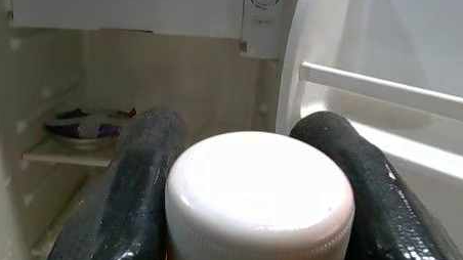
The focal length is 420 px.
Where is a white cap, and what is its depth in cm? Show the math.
Location: (261, 203)
Edge pixels: (169, 233), (348, 233)
Span in the image = 348 − 169 = 179 px
Actual span ≈ 2.6 cm
Distance from the camera = focal length × actual span / span in the image = 420 × 2.6 / 179 = 6.1 cm
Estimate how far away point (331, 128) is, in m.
0.09
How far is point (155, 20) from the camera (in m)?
0.55
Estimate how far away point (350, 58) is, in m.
0.36
